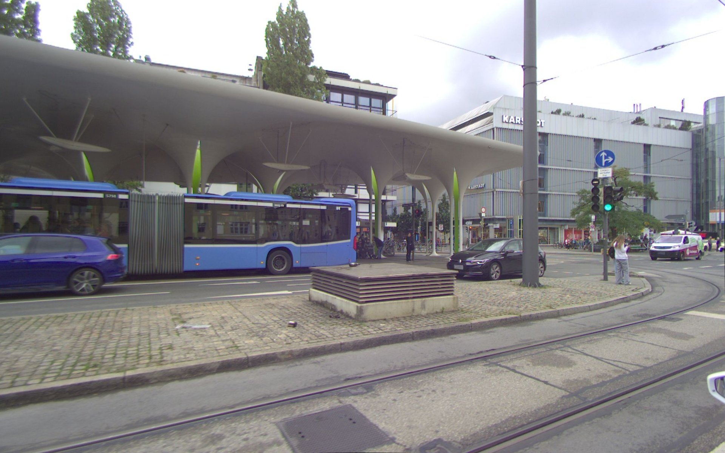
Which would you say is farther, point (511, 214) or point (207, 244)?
point (511, 214)

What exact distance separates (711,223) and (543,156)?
112ft

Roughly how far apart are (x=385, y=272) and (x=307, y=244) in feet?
30.8

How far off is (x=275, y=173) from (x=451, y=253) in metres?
13.3

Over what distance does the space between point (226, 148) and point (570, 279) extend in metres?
16.4

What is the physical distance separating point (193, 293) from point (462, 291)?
240 inches

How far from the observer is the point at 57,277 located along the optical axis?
8.48 m

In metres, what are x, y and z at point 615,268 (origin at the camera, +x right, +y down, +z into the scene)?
(7.97, 1.20, 11.84)

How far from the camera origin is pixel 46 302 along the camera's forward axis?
717 centimetres

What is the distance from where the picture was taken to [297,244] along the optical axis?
14.7m

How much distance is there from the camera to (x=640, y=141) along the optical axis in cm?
6573

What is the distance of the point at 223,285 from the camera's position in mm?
9918

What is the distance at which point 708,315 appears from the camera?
6870 millimetres

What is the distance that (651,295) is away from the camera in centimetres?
913

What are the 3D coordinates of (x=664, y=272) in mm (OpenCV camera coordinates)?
(11997, 1678, 14908)

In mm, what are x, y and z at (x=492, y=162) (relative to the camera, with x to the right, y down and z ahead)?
(8692, -4353, 25345)

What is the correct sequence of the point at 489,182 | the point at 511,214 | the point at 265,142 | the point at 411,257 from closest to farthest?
1. the point at 265,142
2. the point at 411,257
3. the point at 511,214
4. the point at 489,182

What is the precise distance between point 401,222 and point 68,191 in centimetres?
6405

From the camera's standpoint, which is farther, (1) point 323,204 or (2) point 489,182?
(2) point 489,182

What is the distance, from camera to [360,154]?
24740 millimetres

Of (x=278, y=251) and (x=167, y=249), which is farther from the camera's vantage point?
(x=278, y=251)

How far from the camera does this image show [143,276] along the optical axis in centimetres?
986

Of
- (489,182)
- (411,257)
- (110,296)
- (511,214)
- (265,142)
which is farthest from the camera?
(489,182)
